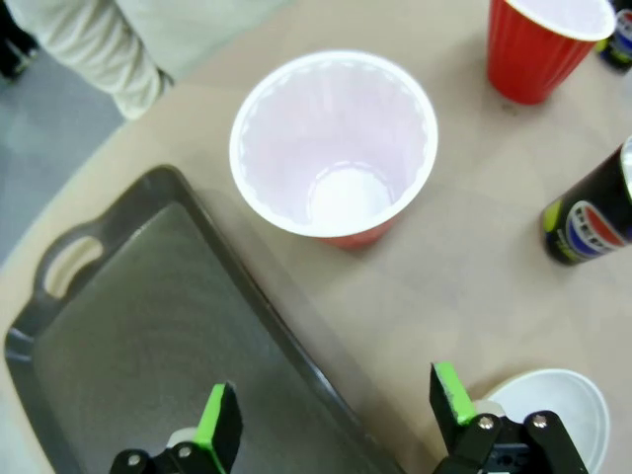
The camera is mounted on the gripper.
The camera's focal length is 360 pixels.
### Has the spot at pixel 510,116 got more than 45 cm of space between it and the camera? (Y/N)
N

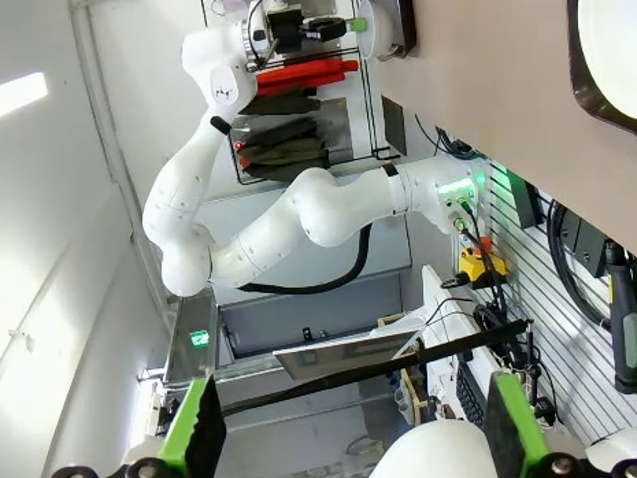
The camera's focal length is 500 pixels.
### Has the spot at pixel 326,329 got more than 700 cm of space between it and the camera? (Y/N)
N

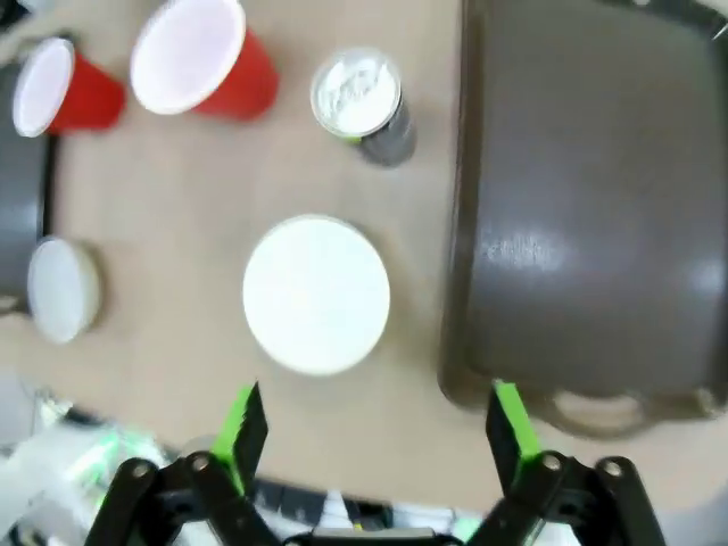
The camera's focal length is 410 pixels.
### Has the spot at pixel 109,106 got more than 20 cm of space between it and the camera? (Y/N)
Y

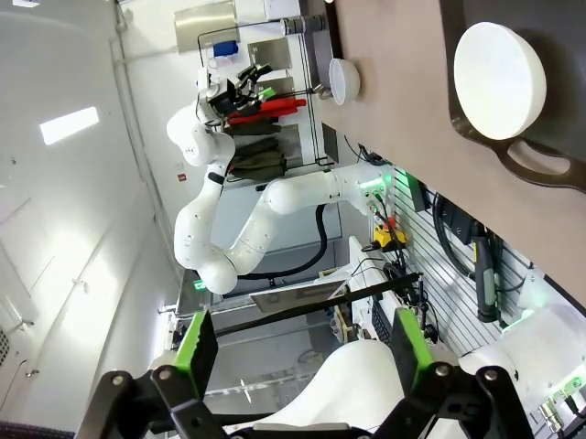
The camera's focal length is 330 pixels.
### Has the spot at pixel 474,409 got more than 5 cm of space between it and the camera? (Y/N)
Y

